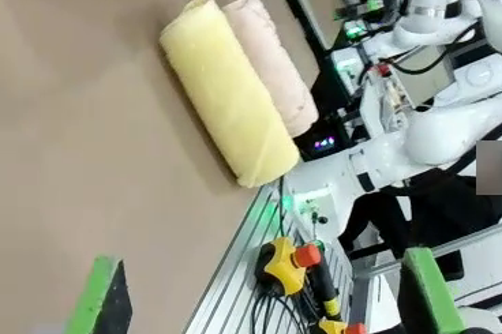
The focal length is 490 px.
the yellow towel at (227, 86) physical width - 8.1 cm
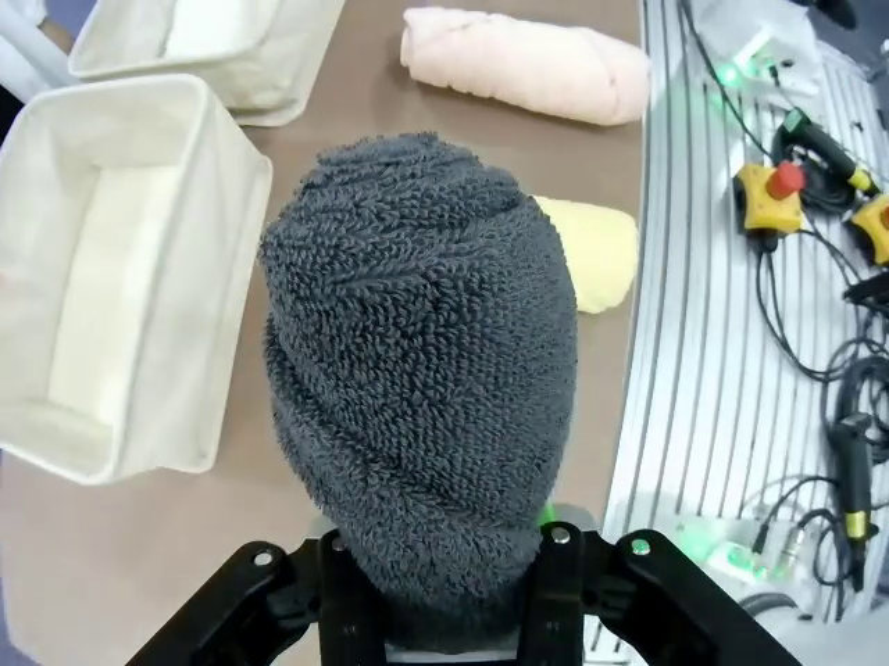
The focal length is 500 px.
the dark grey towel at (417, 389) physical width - 5.8 cm
